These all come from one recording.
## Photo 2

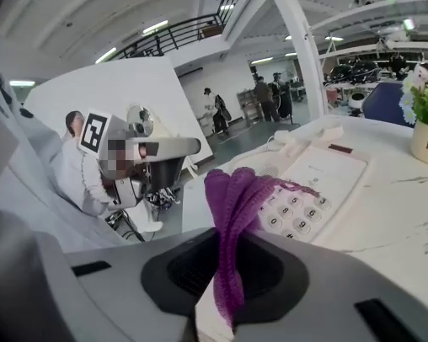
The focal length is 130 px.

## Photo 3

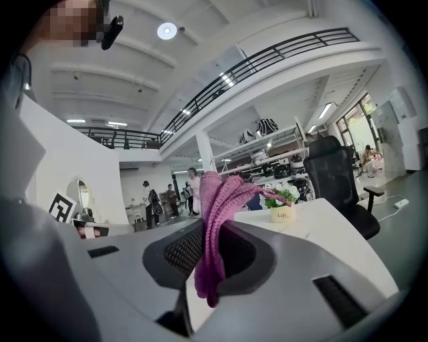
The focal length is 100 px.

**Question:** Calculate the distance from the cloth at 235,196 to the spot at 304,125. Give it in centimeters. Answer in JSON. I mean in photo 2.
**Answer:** {"value_cm": 52.0}

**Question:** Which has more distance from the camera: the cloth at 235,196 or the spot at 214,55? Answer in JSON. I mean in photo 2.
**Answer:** {"value": "spot at 214,55"}

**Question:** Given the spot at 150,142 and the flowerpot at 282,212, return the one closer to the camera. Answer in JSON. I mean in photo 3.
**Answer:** {"value": "flowerpot at 282,212"}

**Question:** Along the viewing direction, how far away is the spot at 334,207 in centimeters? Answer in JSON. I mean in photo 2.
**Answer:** {"value_cm": 10.4}

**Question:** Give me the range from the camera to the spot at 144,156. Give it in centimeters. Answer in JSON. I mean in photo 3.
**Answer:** {"value_cm": 352.1}

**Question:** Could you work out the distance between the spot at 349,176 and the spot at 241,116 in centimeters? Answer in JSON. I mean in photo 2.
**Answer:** {"value_cm": 541.0}

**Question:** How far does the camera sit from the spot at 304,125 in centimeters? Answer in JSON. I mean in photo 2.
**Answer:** {"value_cm": 42.0}

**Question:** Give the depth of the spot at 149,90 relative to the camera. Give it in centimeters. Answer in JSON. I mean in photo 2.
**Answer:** {"value_cm": 183.1}

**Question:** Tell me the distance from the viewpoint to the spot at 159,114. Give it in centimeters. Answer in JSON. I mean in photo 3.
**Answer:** {"value_cm": 431.9}

